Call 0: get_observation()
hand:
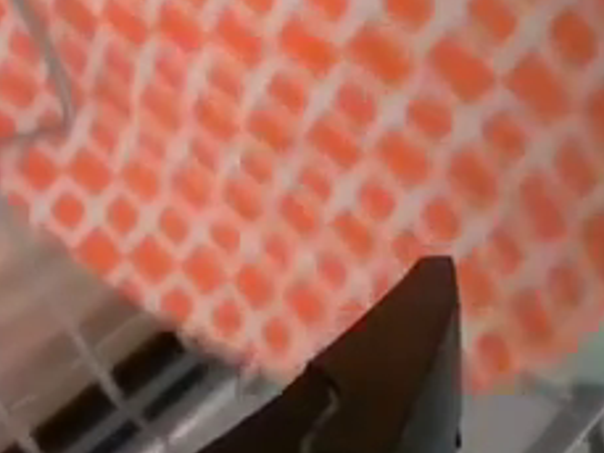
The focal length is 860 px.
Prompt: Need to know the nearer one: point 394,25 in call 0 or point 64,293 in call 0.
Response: Point 394,25 in call 0

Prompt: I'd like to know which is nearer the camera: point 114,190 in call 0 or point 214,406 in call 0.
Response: Point 114,190 in call 0

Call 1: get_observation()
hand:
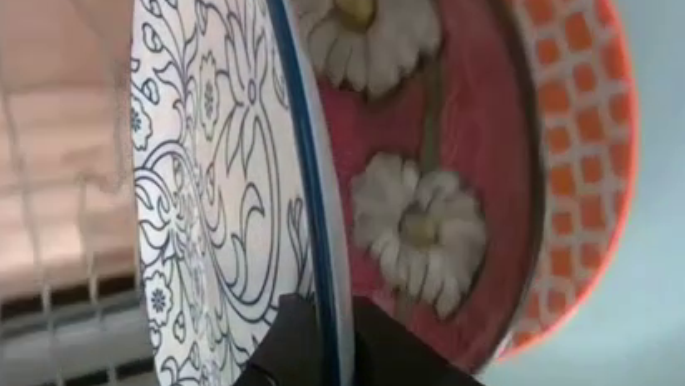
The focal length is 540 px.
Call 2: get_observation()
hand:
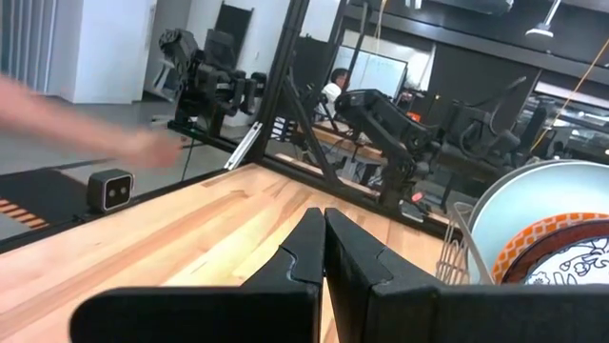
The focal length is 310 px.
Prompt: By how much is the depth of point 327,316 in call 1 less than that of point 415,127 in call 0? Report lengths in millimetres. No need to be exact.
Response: 64mm

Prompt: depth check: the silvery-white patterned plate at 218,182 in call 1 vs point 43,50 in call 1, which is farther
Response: Point 43,50 in call 1

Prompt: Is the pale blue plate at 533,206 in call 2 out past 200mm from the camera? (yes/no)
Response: Yes

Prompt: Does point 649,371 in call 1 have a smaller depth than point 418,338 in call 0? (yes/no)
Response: No

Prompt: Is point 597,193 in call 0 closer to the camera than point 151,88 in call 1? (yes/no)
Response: Yes

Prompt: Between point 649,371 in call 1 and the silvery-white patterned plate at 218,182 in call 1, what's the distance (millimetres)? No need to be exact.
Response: ~218mm

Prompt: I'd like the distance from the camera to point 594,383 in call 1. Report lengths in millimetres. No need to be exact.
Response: ~256mm

